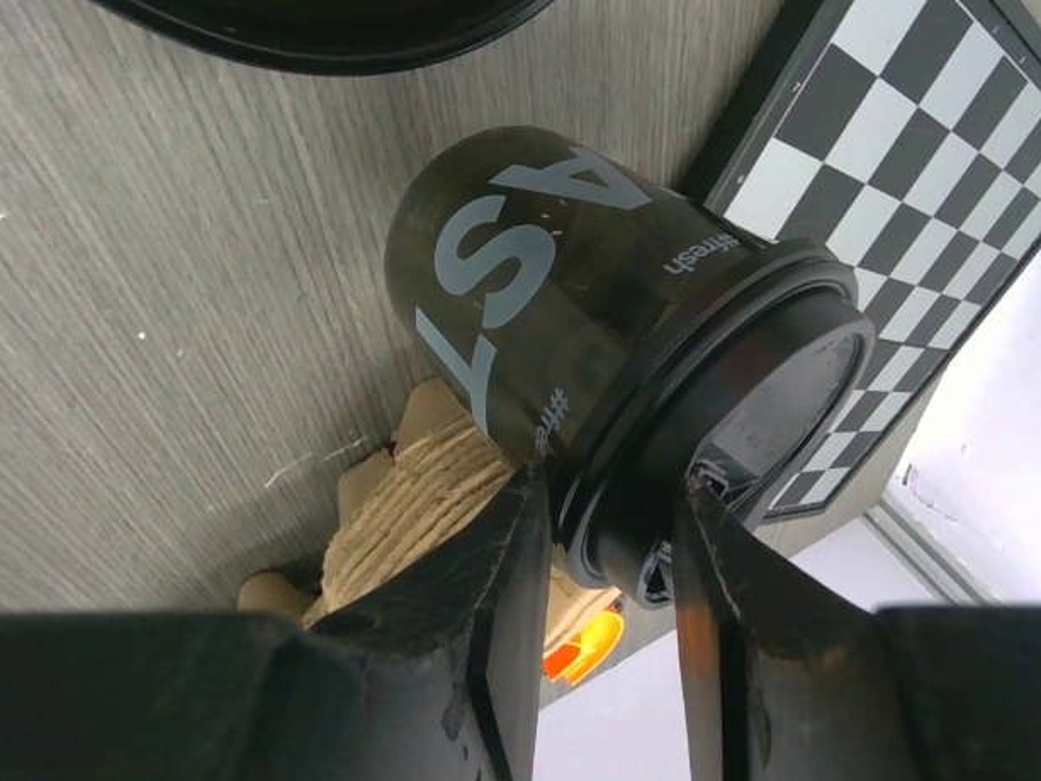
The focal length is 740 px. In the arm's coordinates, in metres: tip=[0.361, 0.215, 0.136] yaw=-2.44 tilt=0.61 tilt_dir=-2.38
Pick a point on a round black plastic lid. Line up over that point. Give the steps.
Round black plastic lid: at (298, 22)
Spot straight below the gripper: (381, 202)
Error right in the image ≈ -0.027 m
Error up in the image ≈ 0.089 m
Image right, in the arm's axes = (cos(yaw), sin(yaw)) = (cos(-2.44), sin(-2.44)) = (-0.764, -0.645)
Image up, in the arm's axes = (-sin(yaw), cos(yaw)) = (0.645, -0.764)
Move = error right × image right + error up × image up = -0.027 × (-0.764, -0.645) + 0.089 × (0.645, -0.764) = (0.078, -0.051) m
Target = tip + move = (0.361, 0.215) + (0.078, -0.051) = (0.439, 0.164) m
Distance to move = √(0.078² + (-0.051)²) = 0.093 m
Lined up before moving (within 0.02 m)? 0.093 ≥ 0.02, so no
